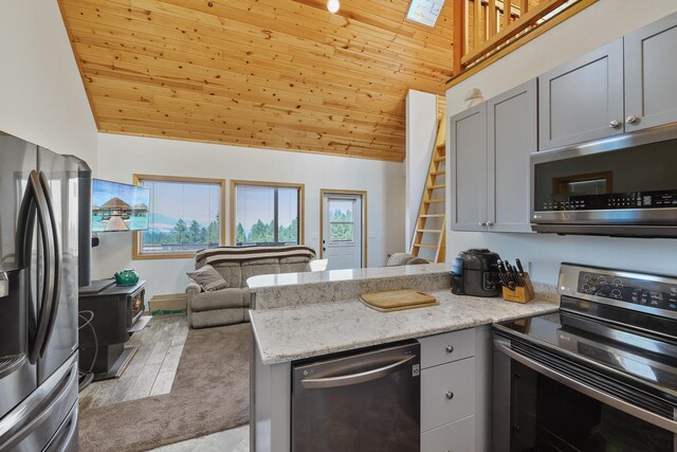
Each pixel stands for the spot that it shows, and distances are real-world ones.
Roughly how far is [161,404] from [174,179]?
3.38 meters

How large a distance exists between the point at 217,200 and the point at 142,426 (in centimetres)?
349

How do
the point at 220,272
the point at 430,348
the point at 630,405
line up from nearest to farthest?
the point at 630,405
the point at 430,348
the point at 220,272

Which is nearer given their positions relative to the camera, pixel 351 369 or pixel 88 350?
pixel 351 369

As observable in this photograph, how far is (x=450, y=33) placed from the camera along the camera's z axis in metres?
4.28

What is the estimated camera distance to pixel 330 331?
125 cm

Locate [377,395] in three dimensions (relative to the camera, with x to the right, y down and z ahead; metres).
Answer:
(0.15, 0.66, 1.15)

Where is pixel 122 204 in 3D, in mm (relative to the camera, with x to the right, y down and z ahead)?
(-2703, -264, 3719)

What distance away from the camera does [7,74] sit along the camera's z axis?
2178 mm

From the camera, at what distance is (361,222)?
5965mm

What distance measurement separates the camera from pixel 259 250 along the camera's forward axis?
4645 mm

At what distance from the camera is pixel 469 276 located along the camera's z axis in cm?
186

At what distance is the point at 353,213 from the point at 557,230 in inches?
181

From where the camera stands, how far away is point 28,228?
1034mm

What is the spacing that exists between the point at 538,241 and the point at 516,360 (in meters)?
0.99

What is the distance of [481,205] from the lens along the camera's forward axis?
6.42 ft

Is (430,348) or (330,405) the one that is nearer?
(330,405)

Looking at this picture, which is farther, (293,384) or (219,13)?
(219,13)

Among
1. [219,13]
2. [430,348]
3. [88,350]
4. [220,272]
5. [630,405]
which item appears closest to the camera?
[630,405]

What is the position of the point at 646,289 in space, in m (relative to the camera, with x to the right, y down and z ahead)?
(1.39, 0.29, 1.34)

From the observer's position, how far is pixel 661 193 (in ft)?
3.58

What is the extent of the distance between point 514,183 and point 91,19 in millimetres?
4401

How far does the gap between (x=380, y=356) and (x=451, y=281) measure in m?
1.06
